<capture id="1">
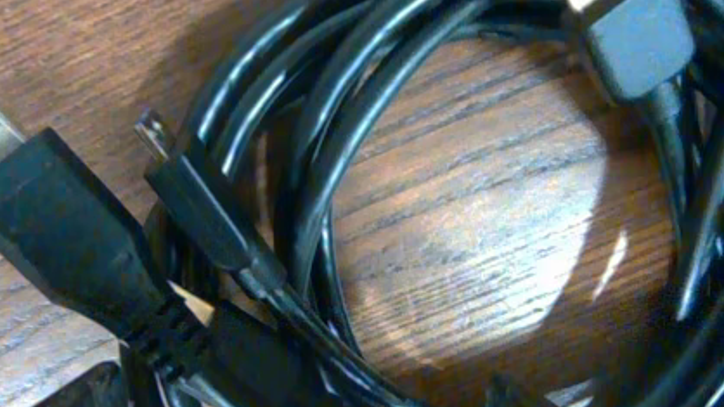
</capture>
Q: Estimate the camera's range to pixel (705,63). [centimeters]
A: 10.4 cm.
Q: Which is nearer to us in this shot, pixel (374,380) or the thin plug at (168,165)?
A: The thin plug at (168,165).
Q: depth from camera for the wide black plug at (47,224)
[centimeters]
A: 7.7 cm.
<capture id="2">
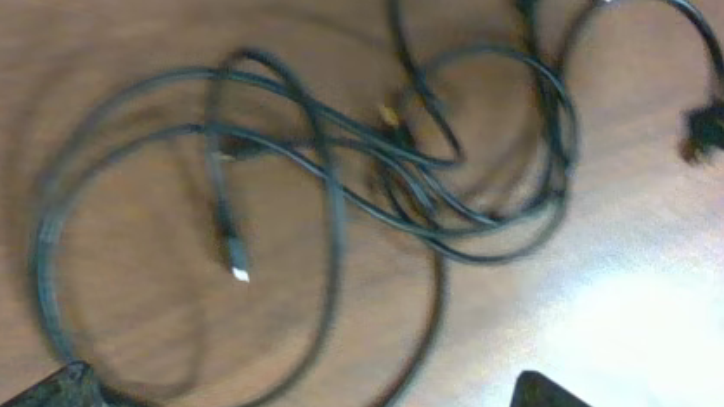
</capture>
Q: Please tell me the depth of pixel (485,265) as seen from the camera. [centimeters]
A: 36.3 cm.
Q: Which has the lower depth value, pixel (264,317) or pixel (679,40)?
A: Pixel (264,317).
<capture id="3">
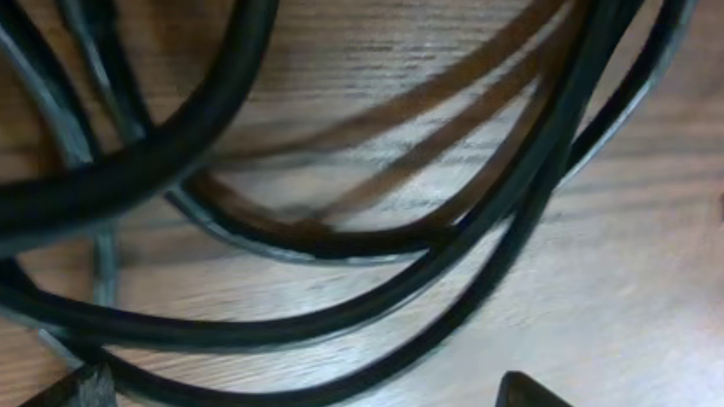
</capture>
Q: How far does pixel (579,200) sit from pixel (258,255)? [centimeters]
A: 9.8 cm.
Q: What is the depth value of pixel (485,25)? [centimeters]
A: 12.3 cm.
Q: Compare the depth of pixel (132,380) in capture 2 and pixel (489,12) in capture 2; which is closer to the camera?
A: Pixel (132,380) in capture 2.
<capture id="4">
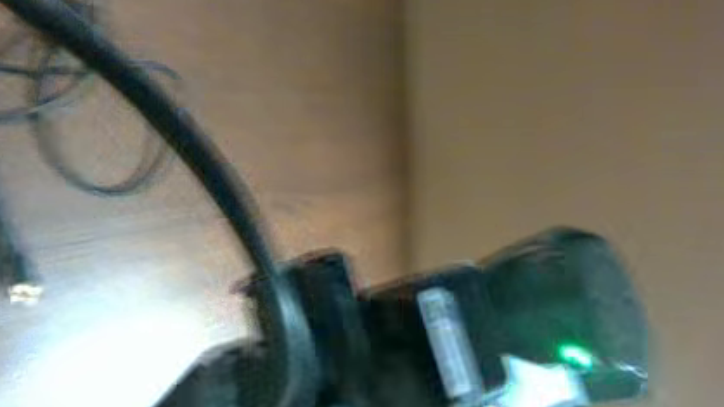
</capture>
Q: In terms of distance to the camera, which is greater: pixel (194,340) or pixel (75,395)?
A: Pixel (194,340).
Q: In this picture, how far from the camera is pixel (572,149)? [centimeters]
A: 93.1 cm.
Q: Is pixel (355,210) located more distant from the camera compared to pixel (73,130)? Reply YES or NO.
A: YES.
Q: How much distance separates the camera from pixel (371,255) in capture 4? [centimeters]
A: 90.6 cm.
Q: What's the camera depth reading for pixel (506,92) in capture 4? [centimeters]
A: 96.8 cm.
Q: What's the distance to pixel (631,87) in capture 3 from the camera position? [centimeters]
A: 14.5 cm.
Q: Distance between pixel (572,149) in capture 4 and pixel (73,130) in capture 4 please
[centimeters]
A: 75.9 cm.
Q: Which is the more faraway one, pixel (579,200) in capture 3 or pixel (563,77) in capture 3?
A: Pixel (579,200) in capture 3.
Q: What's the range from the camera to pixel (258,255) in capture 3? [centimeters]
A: 12.2 cm.
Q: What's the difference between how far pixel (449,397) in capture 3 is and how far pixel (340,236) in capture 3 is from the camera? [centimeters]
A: 5.7 cm.
